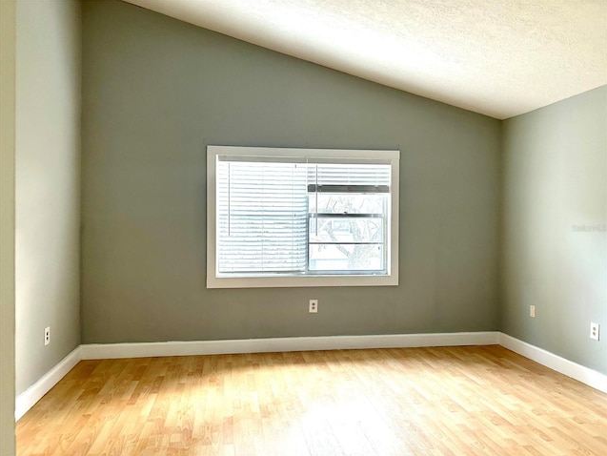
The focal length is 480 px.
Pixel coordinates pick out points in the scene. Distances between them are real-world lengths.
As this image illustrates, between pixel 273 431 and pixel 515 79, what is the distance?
319cm

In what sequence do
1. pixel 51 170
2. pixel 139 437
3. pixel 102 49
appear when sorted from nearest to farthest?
pixel 139 437 < pixel 51 170 < pixel 102 49

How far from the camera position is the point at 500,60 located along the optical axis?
354cm

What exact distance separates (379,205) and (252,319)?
167 cm

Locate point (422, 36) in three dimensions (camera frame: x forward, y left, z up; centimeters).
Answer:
(347, -87, 139)

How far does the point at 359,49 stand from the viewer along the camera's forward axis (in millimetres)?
3985

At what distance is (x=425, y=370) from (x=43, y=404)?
290 centimetres

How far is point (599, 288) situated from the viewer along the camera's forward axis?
3.65 metres

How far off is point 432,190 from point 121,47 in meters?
3.23

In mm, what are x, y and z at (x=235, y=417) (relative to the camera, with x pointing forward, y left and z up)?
(3029, 430, -1201)

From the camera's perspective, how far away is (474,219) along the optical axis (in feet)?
15.9

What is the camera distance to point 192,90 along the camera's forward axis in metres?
4.42

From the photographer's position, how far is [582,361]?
3.79 meters

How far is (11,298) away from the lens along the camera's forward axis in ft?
2.64

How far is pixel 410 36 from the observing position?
351 centimetres

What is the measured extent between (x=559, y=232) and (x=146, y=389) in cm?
358

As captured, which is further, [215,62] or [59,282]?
[215,62]

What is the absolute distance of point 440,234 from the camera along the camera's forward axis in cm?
480

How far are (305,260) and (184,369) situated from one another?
148cm

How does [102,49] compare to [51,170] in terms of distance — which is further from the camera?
[102,49]

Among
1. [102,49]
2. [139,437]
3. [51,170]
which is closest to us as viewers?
[139,437]

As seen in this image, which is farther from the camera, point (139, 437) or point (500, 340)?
point (500, 340)

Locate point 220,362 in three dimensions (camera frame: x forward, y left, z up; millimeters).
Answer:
(4214, 732, -1183)
